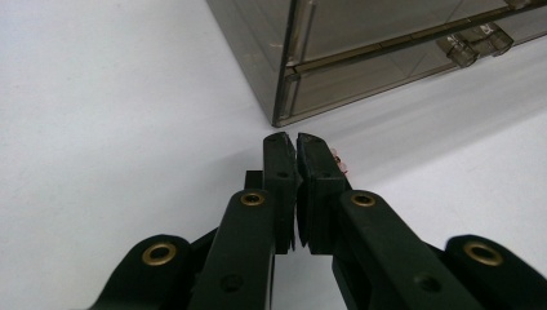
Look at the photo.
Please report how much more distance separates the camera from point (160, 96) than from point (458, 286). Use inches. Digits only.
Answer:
3.6
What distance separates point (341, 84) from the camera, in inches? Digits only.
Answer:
5.0
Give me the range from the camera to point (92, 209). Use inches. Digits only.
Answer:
4.4
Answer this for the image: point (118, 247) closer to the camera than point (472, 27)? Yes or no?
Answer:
Yes.
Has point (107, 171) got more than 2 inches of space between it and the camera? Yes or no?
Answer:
Yes.
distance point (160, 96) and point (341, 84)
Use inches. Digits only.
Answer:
3.5
